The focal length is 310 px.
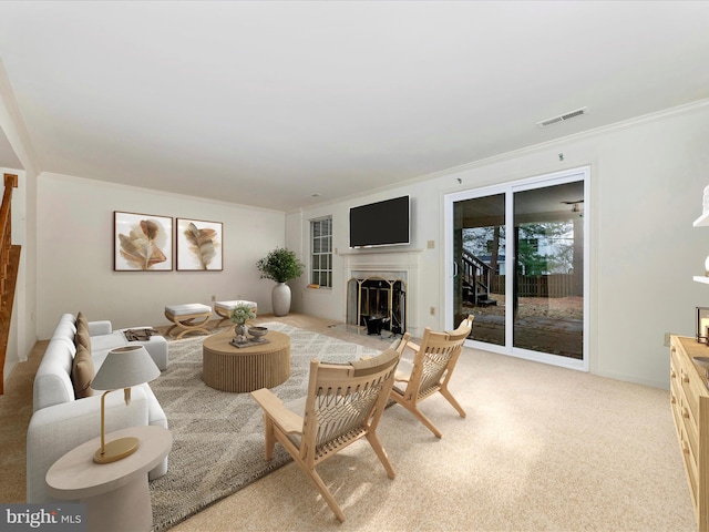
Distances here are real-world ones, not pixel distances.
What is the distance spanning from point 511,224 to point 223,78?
142 inches

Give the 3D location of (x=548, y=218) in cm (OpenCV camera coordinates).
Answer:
(236, -57, 375)

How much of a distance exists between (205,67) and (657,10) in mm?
2823

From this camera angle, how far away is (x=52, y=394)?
1.50m

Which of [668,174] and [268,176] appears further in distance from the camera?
[268,176]

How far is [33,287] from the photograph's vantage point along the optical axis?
4383 millimetres

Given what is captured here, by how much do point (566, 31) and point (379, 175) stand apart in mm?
3135

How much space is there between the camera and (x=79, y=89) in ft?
8.21

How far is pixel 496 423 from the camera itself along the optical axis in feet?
7.55

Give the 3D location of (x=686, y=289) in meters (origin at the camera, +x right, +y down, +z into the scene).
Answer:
(3.05, 0.22, 2.84)

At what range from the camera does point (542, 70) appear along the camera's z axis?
2264 millimetres

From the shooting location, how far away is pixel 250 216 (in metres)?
7.21

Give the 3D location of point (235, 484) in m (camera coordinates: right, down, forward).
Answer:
(-0.62, 1.15, 1.62)

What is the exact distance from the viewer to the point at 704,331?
216 cm

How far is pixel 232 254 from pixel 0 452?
5.23 meters

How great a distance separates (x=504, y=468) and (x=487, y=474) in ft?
0.44

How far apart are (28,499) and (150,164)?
13.5 ft

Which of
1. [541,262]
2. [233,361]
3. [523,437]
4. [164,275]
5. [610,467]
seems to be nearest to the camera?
[610,467]

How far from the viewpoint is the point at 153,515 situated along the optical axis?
1407 mm

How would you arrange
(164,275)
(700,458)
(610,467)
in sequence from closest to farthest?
(700,458)
(610,467)
(164,275)

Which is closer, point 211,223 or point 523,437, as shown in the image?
point 523,437

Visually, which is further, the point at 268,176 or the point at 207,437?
the point at 268,176

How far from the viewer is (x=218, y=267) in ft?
21.8
